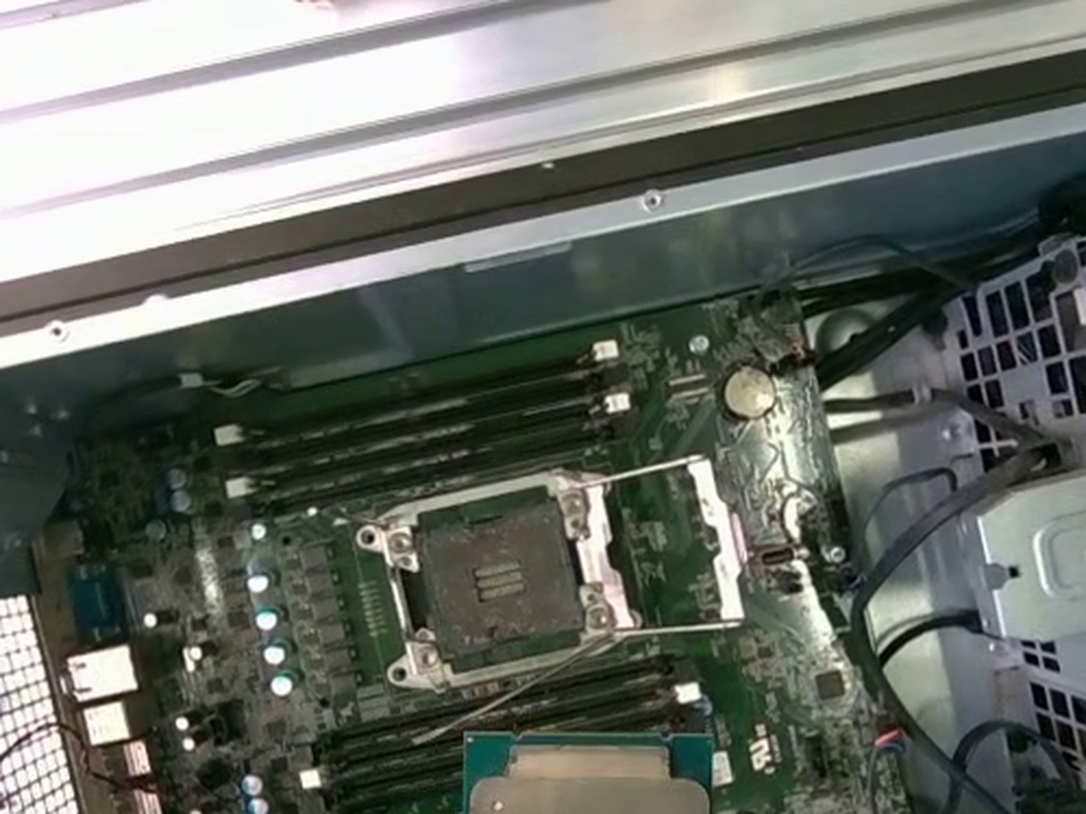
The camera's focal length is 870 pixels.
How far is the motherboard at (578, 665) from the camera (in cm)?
34.7
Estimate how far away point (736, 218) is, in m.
0.22
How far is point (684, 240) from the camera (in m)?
0.23
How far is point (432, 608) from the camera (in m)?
0.34
